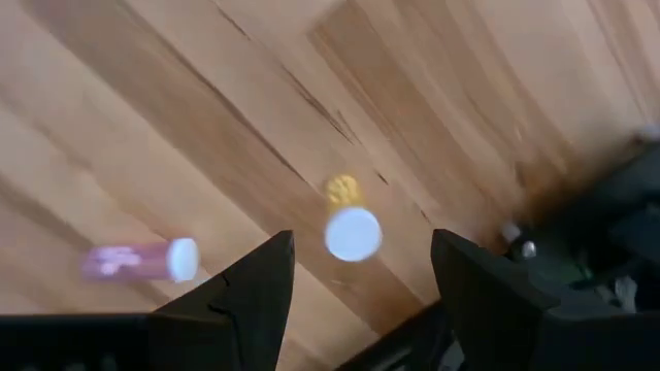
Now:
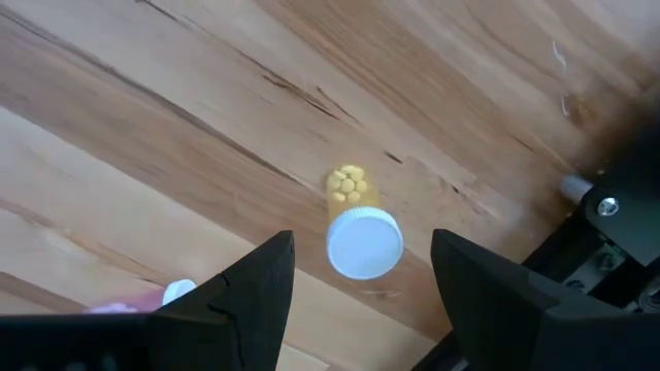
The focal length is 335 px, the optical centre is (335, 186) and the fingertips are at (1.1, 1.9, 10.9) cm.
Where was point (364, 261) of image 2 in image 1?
[350, 246]
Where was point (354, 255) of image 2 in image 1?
[344, 240]
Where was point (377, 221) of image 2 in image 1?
[368, 220]
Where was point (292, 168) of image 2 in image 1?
[302, 168]
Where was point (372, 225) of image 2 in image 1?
[363, 221]
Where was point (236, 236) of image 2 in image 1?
[242, 212]
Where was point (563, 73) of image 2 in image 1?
[518, 145]
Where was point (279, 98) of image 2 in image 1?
[307, 112]
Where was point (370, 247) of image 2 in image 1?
[357, 237]
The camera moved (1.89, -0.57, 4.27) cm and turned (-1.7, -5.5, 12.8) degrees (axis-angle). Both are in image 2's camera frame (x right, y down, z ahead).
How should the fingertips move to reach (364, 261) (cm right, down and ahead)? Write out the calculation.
Same point in image 1: (350, 246)
Lens distortion: small
Corrected for the turn = (350, 246) rotated by (1.7, 5.5, -12.8) degrees = (394, 228)
Parallax in y = 228 - 261 = -33 px
Pixels from centre = 228 - 186 = 42 px
Depth = (focal length * move down - pixels from centre * move ahead) / parallax = (335 * (-0.57) - 42 * 4.27) / (-33) = (-190.95 - 179.34) / (-33) = -370.29 / (-33) = 11.2 cm
Right of the camera = (x - centre x) * depth / focal length = (364 - 335) * 11.2 / 335 = 1.0 cm
Down from the camera = (y - centre y) * depth / focal length = (261 - 186) * 11.2 / 335 = 2.5 cm
Offset = (right, down, depth) - fingertips = (1.0, 2.5, 11.2) - (1.1, 1.9, 10.9) = (-0.1, 0.6, 0.3) cm
Between the fingers? yes
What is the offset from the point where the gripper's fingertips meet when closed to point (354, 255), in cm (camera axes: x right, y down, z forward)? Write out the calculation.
Same point in image 1: (344, 240)
Lens distortion: small
Corrected for the turn = (344, 240) rotated by (1.7, 5.5, -12.8) degrees = (387, 223)
Parallax in x = 387 - 354 = 33 px
Pixels from centre = 387 - 335 = 52 px
Depth = (focal length * move right - pixels from centre * move ahead) / parallax = (335 * 1.89 - 52 * 4.27) / 33 = (633.15 - 222.04) / 33 = 411.11 / 33 = 12.5 cm
Right of the camera = (x - centre x) * depth / focal length = (354 - 335) * 12.5 / 335 = 0.7 cm
Down from the camera = (y - centre y) * depth / focal length = (255 - 186) * 12.5 / 335 = 2.6 cm
Offset = (right, down, depth) - fingertips = (0.7, 2.6, 12.5) - (1.1, 1.9, 10.9) = (-0.4, 0.7, 1.6) cm
Between the fingers? maybe
